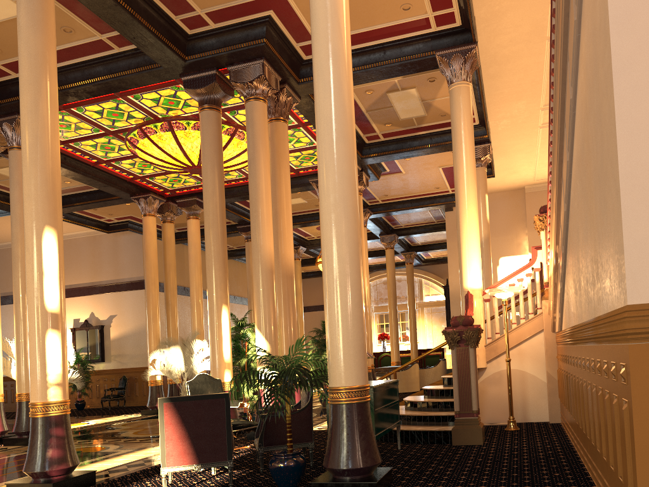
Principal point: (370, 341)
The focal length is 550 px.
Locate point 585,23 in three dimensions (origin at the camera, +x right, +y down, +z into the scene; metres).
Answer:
(1.43, -2.12, 3.68)

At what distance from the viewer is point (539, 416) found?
845 centimetres

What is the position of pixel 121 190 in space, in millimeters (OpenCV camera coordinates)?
(-6460, -3925, 14315)

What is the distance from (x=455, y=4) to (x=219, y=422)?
22.3 ft

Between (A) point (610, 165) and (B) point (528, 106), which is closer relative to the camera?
(A) point (610, 165)

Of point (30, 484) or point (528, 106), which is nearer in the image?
point (30, 484)

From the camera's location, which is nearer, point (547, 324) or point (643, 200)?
point (643, 200)

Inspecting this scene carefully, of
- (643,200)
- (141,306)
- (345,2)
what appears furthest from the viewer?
(141,306)

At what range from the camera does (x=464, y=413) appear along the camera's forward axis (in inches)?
270

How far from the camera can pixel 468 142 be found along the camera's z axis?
8.65 m

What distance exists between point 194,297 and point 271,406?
11621mm

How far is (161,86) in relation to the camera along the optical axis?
9.69 m

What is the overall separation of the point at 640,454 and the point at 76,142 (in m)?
12.9

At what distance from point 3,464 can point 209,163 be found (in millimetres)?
5347

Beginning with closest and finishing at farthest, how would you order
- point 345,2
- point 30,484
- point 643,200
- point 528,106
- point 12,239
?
point 643,200 → point 345,2 → point 30,484 → point 12,239 → point 528,106

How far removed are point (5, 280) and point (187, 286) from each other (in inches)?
259

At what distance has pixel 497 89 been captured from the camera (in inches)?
432

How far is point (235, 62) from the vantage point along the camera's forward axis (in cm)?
862

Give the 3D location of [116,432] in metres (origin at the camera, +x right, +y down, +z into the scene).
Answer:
(-4.97, 1.80, 10.95)

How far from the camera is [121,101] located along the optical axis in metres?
10.2

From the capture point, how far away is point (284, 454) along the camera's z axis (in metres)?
4.96

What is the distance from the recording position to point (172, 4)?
7610mm

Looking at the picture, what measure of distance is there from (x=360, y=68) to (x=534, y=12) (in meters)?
2.81
